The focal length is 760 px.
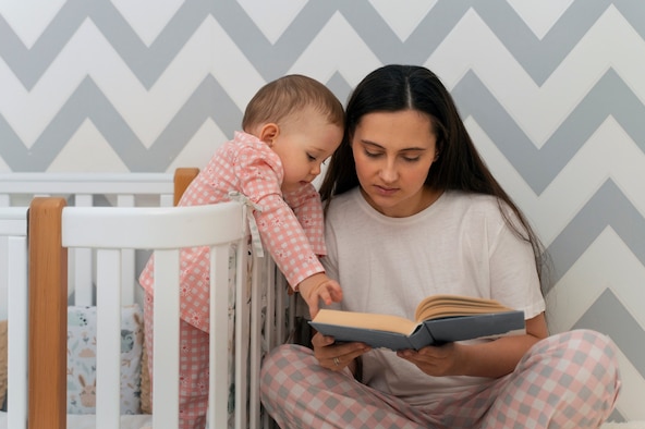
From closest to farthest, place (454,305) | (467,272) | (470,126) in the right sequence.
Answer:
(454,305) → (467,272) → (470,126)

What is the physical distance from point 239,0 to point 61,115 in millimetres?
465

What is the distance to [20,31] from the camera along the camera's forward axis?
165cm

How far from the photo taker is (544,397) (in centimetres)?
107

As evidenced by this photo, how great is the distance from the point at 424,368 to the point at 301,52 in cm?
76

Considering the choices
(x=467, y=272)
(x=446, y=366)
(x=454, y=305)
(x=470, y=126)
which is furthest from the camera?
(x=470, y=126)

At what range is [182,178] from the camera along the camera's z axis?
155 cm

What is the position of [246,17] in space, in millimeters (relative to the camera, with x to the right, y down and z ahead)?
(-162, -420, 1619)

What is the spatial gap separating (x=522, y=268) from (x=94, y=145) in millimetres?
947

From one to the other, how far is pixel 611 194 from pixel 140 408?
1082 mm

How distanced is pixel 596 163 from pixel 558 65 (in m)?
0.22

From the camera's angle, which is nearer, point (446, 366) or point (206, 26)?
point (446, 366)

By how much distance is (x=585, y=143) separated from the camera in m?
1.57

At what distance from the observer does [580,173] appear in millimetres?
1579

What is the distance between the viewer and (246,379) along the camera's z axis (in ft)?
3.96

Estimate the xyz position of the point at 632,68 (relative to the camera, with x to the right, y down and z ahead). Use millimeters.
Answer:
(633, -299, 1555)

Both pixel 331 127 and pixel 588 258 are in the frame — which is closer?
pixel 331 127

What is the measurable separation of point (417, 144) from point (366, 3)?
0.48 m

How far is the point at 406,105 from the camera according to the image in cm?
127

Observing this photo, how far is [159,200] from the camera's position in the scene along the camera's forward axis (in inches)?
64.8

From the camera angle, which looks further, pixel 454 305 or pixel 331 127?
pixel 331 127

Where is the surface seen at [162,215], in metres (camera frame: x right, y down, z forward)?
(-0.20, 0.00, 0.93)

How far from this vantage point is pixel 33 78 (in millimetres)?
1659
